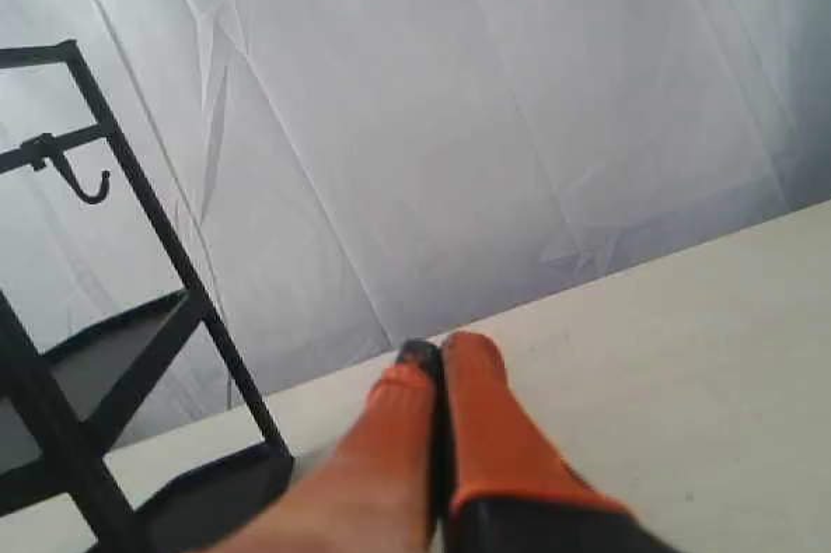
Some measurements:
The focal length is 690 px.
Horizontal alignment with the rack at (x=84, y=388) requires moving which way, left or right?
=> left
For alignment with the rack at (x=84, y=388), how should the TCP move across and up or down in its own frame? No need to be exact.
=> left 21 centimeters and down 17 centimeters
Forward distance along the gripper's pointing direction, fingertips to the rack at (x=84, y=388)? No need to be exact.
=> 25 centimeters
